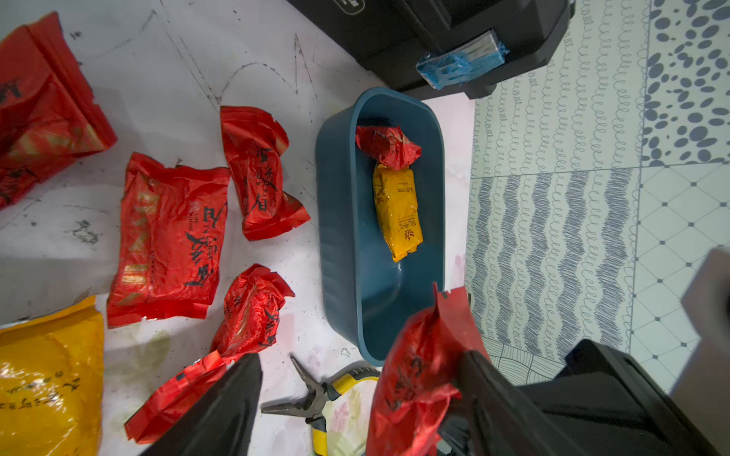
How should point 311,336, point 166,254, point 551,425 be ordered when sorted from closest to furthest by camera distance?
point 551,425, point 166,254, point 311,336

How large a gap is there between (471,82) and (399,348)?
0.272m

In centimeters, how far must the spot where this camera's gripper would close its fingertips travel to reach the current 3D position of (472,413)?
4.1

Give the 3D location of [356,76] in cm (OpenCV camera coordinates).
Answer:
(-0.4, -15.6, 29.2)

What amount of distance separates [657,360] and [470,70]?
551mm

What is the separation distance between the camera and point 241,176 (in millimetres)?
196

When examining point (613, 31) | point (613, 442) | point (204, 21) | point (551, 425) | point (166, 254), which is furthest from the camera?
point (613, 31)

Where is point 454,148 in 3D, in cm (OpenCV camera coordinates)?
(18.1, -13.4, 49.4)

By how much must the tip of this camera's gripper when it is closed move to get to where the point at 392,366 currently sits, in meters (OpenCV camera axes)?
(0.013, 0.004, 0.008)

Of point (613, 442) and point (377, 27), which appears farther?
point (377, 27)

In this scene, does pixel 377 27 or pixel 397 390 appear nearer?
pixel 397 390

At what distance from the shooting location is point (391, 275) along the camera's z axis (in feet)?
1.172

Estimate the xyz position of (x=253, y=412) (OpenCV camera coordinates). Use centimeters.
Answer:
(-3.7, 6.2, 8.9)

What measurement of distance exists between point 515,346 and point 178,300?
2.106 ft

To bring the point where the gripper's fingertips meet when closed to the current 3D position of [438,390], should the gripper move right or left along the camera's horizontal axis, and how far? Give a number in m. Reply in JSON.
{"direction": "right", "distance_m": 0.030}

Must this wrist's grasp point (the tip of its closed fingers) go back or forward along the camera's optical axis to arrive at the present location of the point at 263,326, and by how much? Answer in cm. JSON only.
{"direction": "forward", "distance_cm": 10.0}

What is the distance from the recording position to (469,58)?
0.236m

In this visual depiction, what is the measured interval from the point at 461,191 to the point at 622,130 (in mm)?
289

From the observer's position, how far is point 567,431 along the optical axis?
4.00 inches

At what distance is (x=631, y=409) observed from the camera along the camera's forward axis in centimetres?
10.8

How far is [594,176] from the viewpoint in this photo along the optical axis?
483 mm

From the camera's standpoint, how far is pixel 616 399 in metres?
0.111

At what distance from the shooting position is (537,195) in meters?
0.543

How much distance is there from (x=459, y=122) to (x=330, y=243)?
0.397 meters

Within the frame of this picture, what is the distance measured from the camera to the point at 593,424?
10.4 centimetres

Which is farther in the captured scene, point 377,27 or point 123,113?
point 377,27

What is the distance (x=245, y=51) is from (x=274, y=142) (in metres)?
0.080
